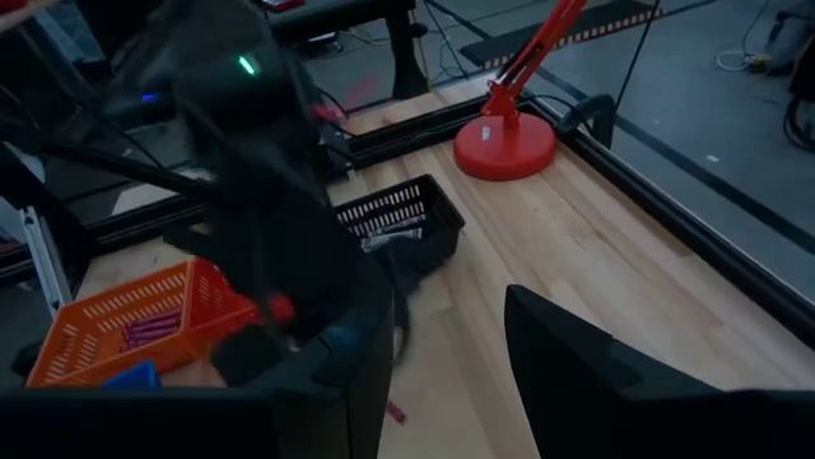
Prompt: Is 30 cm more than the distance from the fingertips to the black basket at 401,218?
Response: No

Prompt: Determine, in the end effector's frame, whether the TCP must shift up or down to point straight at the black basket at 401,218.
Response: Down

